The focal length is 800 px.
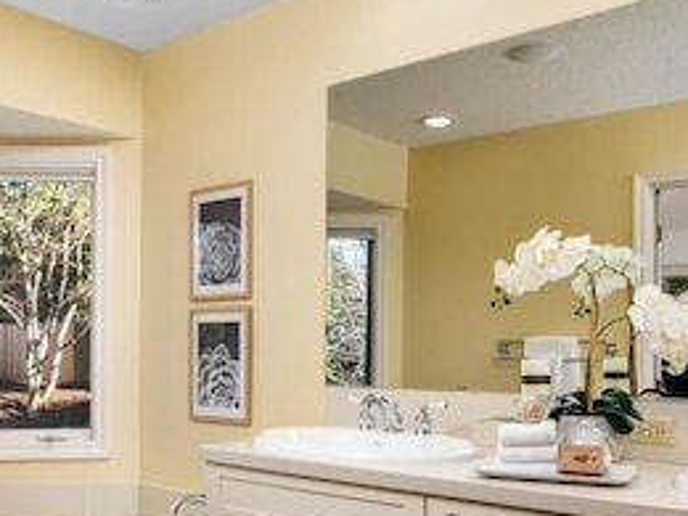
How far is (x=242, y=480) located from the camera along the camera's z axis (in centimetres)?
219

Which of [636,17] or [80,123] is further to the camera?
[80,123]

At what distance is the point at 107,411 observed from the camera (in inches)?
128

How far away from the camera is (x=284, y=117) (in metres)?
2.87

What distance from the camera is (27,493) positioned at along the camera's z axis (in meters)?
3.16

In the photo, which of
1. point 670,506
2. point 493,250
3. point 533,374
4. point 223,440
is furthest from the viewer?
point 223,440

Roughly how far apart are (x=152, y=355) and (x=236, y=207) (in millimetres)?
760

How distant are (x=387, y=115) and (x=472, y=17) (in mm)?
379

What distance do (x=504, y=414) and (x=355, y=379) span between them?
1.74 feet

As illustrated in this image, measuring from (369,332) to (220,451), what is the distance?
24.8 inches

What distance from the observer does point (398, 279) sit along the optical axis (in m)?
2.55

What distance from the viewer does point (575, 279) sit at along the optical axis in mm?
2110

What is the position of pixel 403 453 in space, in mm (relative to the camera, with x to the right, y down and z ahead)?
(160, 530, 2112)

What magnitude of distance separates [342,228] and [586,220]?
812mm

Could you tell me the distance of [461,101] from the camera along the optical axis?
2.47 meters

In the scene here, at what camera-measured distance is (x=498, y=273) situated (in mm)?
2118

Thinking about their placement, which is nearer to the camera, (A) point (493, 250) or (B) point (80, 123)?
(A) point (493, 250)

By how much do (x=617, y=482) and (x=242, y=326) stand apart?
160 centimetres

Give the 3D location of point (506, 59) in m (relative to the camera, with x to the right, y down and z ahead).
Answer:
(0.46, -0.55, 2.39)

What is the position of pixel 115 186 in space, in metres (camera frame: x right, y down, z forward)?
(-0.94, -0.28, 3.35)

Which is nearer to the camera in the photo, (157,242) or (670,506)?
(670,506)

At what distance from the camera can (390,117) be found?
2604mm

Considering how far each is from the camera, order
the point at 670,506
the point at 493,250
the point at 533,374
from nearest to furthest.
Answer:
the point at 670,506, the point at 533,374, the point at 493,250
